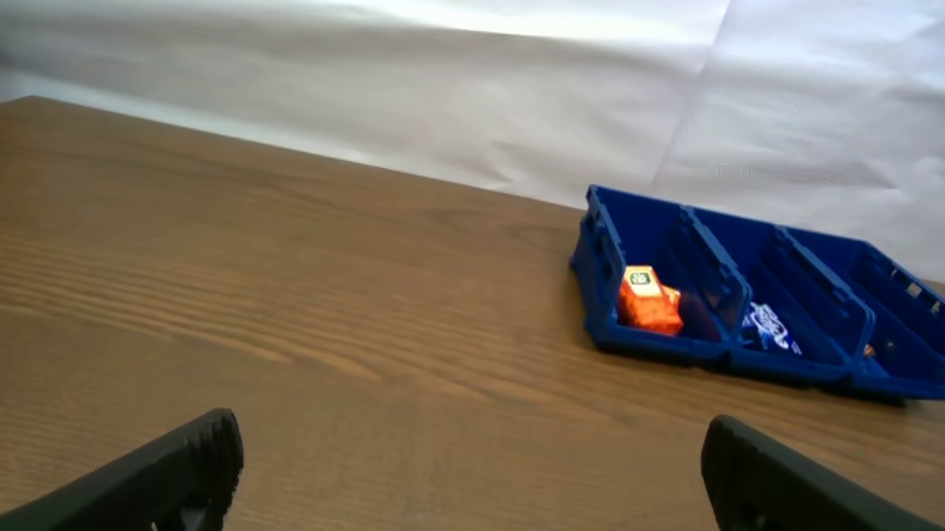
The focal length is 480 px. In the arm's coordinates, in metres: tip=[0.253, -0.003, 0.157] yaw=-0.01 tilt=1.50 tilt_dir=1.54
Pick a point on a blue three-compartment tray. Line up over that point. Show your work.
Blue three-compartment tray: at (851, 303)
Going straight down, the gripper lands: below the picture
Offset right in the picture ≈ 0.310 m
Offset up in the picture ≈ 0.256 m
Picture right, in the arm's axes = (cos(yaw), sin(yaw)) = (cos(-0.01), sin(-0.01)) = (1.000, -0.010)
Picture up, in the arm's axes = (-sin(yaw), cos(yaw)) = (0.010, 1.000)
Move = offset right * picture right + offset up * picture up = 0.310 * (1.000, -0.010) + 0.256 * (0.010, 1.000) = (0.313, 0.253) m
New position = tip + move = (0.253, -0.003) + (0.313, 0.253) = (0.566, 0.250) m
Distance to move = sqrt(0.313^2 + 0.253^2) = 0.402 m
Lined up before moving (within 0.02 m)? 0.402 >= 0.02, so no
